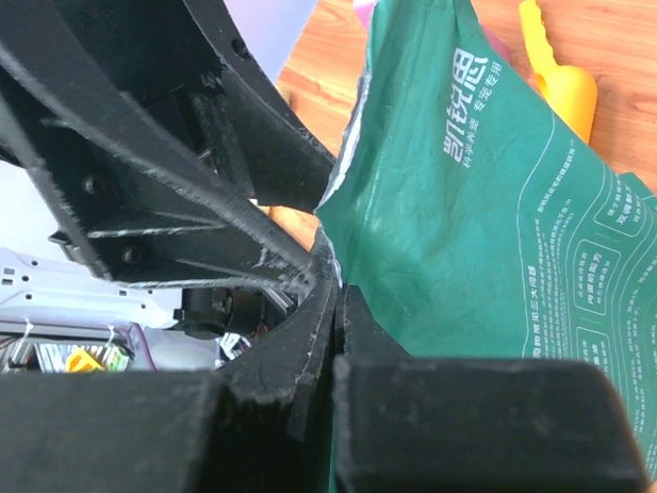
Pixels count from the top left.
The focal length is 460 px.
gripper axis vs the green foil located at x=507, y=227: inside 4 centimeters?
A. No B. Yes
A
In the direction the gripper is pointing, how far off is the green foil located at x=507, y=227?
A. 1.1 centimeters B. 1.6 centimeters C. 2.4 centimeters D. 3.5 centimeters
D
